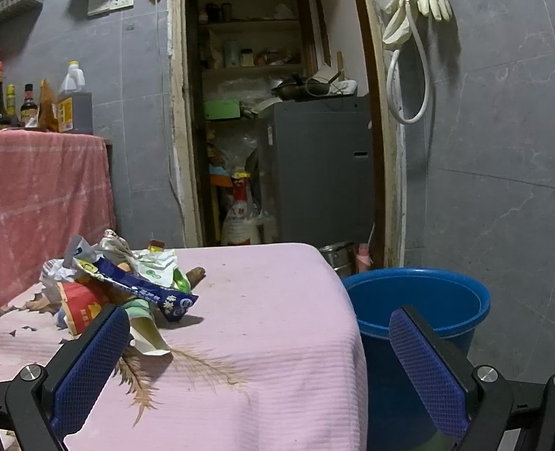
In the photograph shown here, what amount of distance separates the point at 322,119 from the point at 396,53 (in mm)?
545

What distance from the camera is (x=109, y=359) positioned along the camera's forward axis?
0.283 feet

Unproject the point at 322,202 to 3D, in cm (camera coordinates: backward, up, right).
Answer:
(-140.4, 10.1, 20.4)

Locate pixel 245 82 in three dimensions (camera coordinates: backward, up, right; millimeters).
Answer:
(-2056, 1022, -219)

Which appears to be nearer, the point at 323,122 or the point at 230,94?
the point at 323,122

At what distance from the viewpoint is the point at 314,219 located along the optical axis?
141.3 cm

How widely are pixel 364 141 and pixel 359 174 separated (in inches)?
6.25

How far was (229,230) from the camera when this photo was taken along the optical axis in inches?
75.12

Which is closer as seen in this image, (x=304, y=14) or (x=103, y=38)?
(x=103, y=38)

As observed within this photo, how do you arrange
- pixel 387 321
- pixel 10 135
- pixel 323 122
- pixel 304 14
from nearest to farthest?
pixel 10 135 → pixel 387 321 → pixel 323 122 → pixel 304 14

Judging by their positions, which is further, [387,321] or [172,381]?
[387,321]

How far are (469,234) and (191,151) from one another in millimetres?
918

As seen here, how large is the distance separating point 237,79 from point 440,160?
161.7 cm

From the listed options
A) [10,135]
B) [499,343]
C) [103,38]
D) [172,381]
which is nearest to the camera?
[172,381]

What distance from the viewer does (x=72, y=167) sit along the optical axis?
0.59 metres

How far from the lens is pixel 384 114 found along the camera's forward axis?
1.01 m

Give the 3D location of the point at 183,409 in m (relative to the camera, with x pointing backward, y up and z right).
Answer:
(-0.192, -0.135, -0.067)

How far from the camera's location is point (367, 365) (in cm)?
38.6

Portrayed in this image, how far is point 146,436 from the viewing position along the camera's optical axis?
162 millimetres

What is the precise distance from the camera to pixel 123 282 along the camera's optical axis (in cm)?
28.4

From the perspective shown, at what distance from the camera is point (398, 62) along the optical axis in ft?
3.01

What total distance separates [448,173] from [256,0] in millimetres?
2016

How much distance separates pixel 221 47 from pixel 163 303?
2.23 meters
